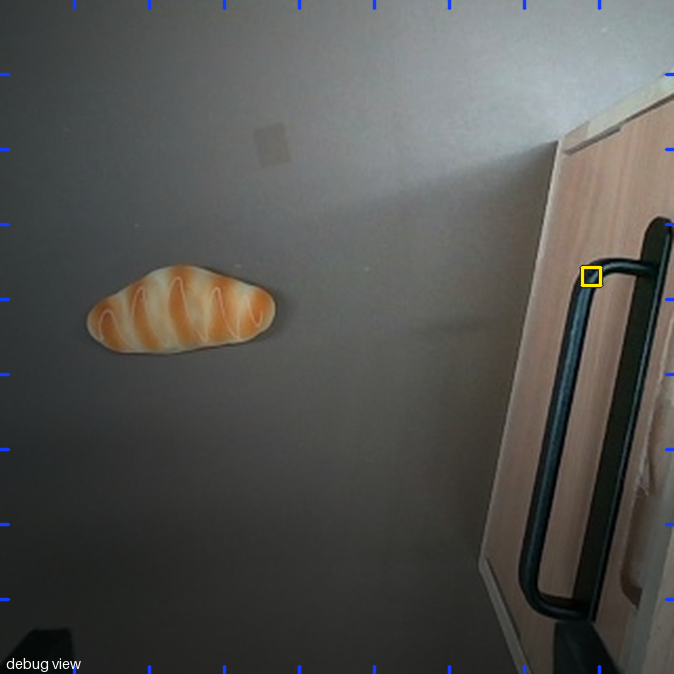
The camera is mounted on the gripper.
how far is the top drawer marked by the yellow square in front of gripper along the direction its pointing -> Approx. 206 mm.
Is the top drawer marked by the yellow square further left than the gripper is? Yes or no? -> No
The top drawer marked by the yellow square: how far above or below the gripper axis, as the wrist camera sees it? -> 47 mm up relative to the gripper axis.
